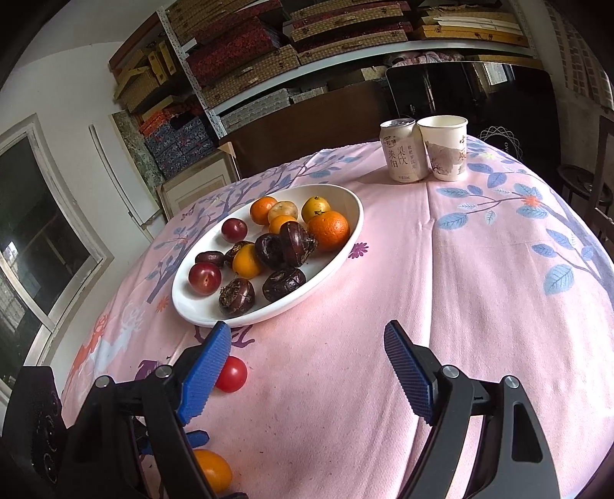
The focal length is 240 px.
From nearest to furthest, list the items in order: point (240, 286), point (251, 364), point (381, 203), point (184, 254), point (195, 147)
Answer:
1. point (251, 364)
2. point (240, 286)
3. point (381, 203)
4. point (184, 254)
5. point (195, 147)

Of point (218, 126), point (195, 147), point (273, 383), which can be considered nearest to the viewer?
point (273, 383)

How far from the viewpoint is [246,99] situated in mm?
1041

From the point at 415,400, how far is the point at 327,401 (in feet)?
0.296

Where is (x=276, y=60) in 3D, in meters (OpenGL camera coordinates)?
(-0.154, 0.961, -0.814)

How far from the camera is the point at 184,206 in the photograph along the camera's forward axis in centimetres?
133.3

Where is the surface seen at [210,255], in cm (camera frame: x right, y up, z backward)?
(-12.6, 0.8, -28.6)

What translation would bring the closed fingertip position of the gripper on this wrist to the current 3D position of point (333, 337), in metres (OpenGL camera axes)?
(0.019, -0.025, -0.055)

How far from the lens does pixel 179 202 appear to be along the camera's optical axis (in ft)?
4.364

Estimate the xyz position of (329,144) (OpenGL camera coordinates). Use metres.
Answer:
(0.098, 0.574, -1.051)

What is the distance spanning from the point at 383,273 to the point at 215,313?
181mm

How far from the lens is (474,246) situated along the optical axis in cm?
18.4

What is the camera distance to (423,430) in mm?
103

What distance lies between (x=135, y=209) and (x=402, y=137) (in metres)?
1.581

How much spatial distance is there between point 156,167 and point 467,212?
1.825 metres

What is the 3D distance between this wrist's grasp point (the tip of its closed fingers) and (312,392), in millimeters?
64

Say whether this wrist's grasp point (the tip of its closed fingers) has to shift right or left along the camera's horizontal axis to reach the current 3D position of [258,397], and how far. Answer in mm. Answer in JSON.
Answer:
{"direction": "left", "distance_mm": 42}

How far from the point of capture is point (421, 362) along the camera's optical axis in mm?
76

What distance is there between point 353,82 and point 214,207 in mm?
947

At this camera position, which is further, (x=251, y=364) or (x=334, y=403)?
(x=251, y=364)

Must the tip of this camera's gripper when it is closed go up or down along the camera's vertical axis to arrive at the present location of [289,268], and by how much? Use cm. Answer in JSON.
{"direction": "up", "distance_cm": 3.1}

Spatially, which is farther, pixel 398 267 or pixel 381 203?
pixel 381 203

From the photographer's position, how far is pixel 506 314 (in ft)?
0.415

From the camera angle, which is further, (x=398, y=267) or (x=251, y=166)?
(x=251, y=166)

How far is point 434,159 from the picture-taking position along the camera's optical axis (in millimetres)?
274

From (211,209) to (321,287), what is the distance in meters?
0.444

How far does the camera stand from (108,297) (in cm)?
96.2
